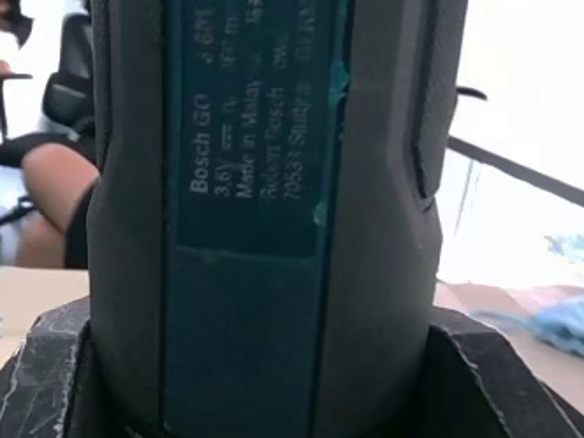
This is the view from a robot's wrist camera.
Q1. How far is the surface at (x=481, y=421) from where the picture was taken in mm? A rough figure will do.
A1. Estimated at 69 millimetres.

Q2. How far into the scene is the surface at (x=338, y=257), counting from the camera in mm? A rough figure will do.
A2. Estimated at 64 millimetres.

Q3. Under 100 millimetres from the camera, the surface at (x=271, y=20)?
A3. Yes

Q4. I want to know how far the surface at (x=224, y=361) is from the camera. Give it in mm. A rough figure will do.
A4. I'd estimate 67 millimetres.

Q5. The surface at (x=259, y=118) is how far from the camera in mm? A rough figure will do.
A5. The camera is 61 millimetres from the surface at (x=259, y=118).

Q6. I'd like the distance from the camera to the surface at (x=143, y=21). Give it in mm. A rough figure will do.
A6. Estimated at 60 millimetres.

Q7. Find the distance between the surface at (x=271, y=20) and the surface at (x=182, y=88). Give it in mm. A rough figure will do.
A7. Roughly 10 millimetres.

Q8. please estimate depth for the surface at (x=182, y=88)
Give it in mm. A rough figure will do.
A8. 60 millimetres from the camera.

